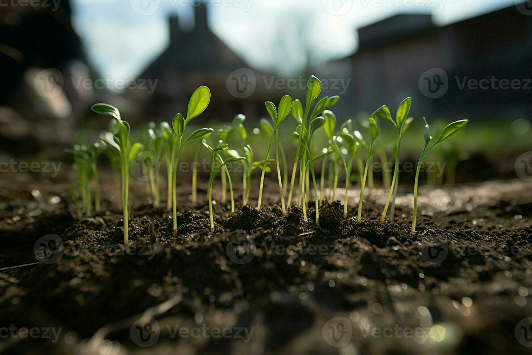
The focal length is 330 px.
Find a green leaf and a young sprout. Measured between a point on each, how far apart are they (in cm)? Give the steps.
Green leaf: pixel (312, 91), depth ~ 14.6 cm
Young sprout: pixel (178, 140), depth ~ 14.4 cm
Difference across the image ~ 6.2 cm
Depth difference = 14.6 - 14.4 = 0.2 cm
Total distance = sqrt(difference across the image**2 + depth difference**2) = sqrt(6.2**2 + 0.2**2) = 6.2 cm
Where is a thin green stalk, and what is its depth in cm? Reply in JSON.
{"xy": [125, 194], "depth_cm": 14.2}
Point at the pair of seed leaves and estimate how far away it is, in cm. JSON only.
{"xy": [192, 113], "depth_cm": 14.4}
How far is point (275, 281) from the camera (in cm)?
11.5
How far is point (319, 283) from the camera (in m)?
0.113
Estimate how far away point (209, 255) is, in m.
0.124
